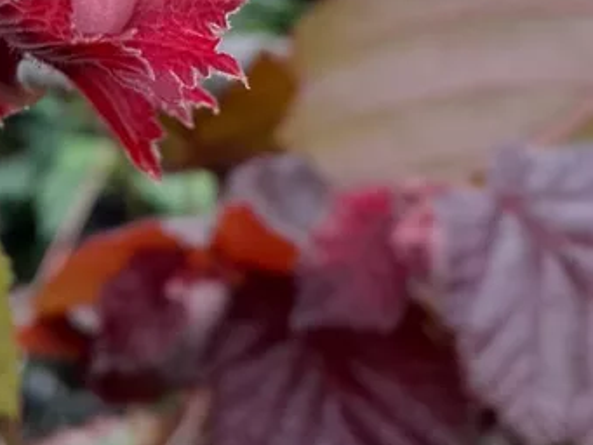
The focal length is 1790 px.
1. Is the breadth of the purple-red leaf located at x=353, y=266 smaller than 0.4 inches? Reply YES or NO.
NO.
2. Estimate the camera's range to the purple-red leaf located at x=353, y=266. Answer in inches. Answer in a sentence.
From the viewpoint of this photo, the purple-red leaf located at x=353, y=266 is 11 inches away.
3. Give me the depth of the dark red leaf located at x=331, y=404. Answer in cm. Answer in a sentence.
Along the camera's viewing axis, the dark red leaf located at x=331, y=404 is 28 centimetres out.
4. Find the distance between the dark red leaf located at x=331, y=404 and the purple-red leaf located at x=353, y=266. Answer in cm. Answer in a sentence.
The vector from the dark red leaf located at x=331, y=404 to the purple-red leaf located at x=353, y=266 has a length of 2 centimetres.
